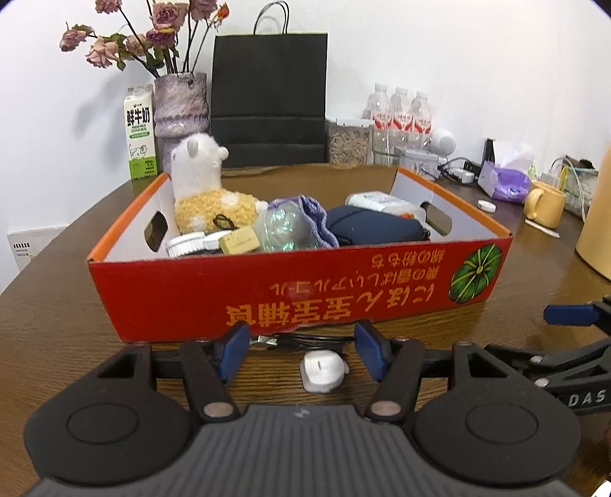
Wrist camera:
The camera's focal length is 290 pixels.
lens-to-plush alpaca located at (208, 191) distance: 286mm
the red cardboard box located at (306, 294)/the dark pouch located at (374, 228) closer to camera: The red cardboard box
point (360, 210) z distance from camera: 281mm
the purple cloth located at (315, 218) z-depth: 221mm
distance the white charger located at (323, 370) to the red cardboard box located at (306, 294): 49mm
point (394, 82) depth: 639mm
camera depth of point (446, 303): 220mm
